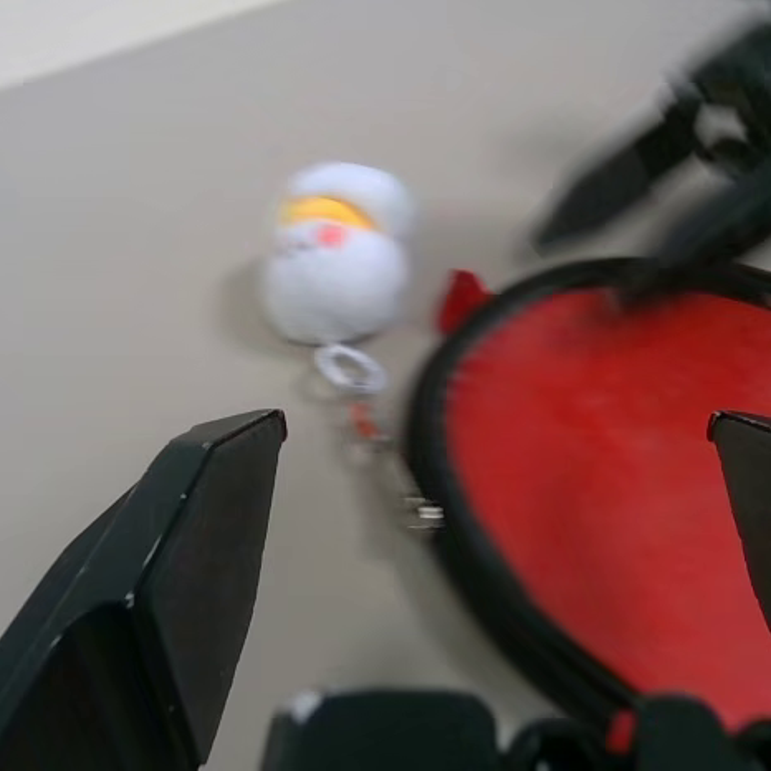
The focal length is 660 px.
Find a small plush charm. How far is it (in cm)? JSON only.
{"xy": [335, 275], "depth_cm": 20.5}
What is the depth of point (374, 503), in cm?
19.5
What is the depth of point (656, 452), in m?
0.196
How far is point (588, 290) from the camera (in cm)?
23.8
